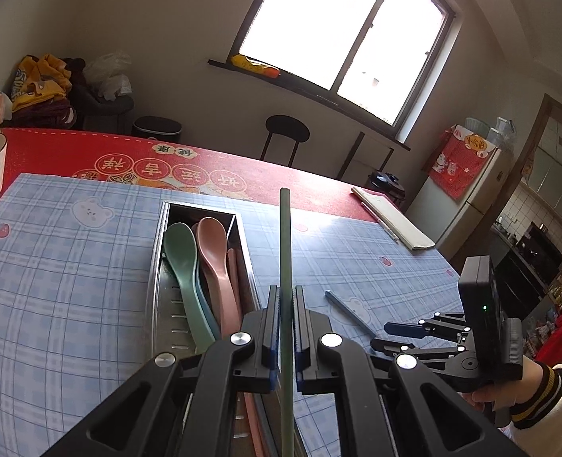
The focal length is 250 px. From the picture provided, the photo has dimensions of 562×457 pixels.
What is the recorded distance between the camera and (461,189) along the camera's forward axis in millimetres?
1465

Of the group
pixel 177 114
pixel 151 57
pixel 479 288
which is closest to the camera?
pixel 479 288

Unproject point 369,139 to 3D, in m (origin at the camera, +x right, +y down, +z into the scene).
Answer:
(0.610, -0.612, 1.536)

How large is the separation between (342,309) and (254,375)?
0.816 ft

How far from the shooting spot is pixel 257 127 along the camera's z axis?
1.232 meters

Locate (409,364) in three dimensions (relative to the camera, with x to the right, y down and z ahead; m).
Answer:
(0.040, 0.043, 0.060)

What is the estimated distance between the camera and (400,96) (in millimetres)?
1553

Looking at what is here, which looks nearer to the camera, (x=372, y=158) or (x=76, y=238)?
(x=76, y=238)

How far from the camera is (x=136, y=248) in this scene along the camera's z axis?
9.38 inches

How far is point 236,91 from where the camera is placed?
42.10 inches

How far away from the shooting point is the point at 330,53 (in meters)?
1.200

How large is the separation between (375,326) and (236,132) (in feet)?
3.848

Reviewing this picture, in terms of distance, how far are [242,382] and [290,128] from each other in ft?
4.227

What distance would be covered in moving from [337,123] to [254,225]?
4.139 ft

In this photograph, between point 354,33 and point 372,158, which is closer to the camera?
point 354,33

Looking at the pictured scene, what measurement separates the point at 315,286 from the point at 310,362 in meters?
0.243

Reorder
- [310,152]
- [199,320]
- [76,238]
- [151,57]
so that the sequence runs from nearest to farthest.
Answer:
1. [199,320]
2. [76,238]
3. [151,57]
4. [310,152]

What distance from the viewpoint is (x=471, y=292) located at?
0.141 metres

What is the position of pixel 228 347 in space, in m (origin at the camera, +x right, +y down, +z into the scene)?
(-0.018, 0.040, 0.074)

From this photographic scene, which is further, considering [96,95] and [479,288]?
[96,95]

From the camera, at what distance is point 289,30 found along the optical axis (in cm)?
104.7

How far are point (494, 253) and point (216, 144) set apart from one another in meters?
2.610

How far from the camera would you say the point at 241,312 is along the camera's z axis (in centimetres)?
21.0
